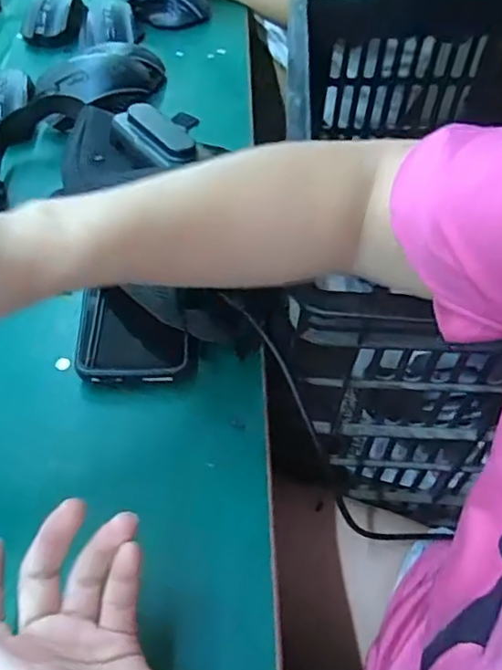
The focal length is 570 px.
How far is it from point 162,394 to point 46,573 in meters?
0.167

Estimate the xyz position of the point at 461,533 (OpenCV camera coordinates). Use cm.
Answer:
(11.4, 11.5, 33.8)

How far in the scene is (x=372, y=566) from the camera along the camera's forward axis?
477 millimetres

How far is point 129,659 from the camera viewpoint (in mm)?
246

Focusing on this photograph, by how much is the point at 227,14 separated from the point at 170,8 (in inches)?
2.96

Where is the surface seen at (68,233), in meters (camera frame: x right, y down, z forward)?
(-0.087, -0.046, 0.262)

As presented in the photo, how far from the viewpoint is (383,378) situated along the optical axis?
439 millimetres

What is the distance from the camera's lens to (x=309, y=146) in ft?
1.117

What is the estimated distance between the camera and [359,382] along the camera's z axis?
0.440m

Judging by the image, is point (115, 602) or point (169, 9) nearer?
point (115, 602)

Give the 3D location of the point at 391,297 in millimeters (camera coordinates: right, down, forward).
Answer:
(79, -19, 365)

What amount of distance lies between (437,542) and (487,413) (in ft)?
0.368

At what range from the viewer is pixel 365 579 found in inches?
18.45

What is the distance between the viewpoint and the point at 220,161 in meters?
0.321

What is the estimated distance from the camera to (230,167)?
1.056 feet

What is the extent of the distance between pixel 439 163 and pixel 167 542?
0.887 ft

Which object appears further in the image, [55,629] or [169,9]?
[169,9]

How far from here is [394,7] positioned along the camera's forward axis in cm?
66.1

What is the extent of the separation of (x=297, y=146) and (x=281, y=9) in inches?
22.44

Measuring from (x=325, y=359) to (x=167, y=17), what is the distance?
538 millimetres
